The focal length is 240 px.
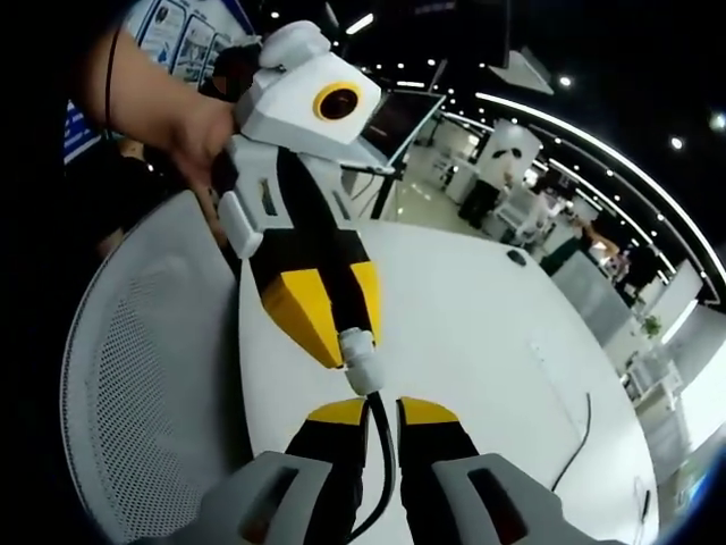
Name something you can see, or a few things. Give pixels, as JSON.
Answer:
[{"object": "white cable gland", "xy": [360, 354]}, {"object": "thin black cable", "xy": [388, 455]}, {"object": "white mesh chair", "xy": [148, 374]}]

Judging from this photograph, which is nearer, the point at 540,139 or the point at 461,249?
the point at 461,249

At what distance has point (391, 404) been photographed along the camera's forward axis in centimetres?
28.6

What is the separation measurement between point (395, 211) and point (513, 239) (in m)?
1.56

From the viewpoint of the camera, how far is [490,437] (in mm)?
280

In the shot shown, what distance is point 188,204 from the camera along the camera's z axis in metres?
0.23

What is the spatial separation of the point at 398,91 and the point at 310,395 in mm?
862

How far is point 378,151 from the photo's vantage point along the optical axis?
59.7 centimetres

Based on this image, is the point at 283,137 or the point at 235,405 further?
the point at 235,405

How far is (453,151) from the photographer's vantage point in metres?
4.63

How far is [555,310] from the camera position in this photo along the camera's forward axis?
0.70 m

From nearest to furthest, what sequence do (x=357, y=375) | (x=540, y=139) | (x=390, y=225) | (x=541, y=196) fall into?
1. (x=357, y=375)
2. (x=390, y=225)
3. (x=541, y=196)
4. (x=540, y=139)

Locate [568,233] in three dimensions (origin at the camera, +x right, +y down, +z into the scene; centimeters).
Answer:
(430.6, -109.3, 393.5)

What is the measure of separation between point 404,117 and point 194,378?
0.70 meters

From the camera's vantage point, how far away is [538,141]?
364.2cm

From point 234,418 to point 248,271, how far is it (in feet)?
0.78

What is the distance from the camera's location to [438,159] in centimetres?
417.2

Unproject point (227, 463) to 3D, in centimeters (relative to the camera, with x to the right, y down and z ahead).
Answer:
(-15.5, 19.2, 16.3)
